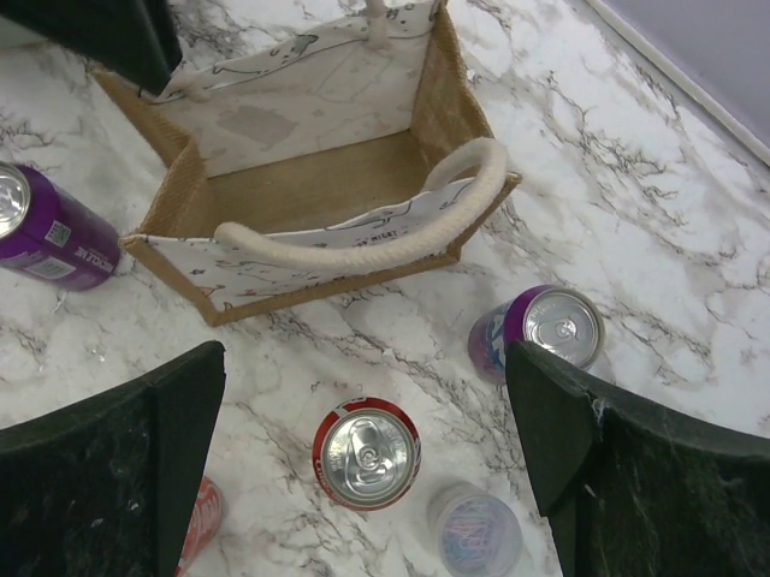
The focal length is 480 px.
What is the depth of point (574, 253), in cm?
43.1
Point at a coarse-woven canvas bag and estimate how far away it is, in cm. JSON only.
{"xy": [335, 161], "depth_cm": 41.7}
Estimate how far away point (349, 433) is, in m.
0.270
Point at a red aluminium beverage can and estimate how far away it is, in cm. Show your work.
Pixel: (367, 453)
Edges: (366, 398), (366, 510)
Size in pixels = 510 − 398 = 112 px
Actual size ≈ 6.1 cm
Distance = focal length × actual size ÷ size in pixels = 480 × 6.1 ÷ 112 = 26.1 cm
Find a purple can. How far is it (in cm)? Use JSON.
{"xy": [57, 243], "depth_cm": 30.3}
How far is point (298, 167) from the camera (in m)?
0.412
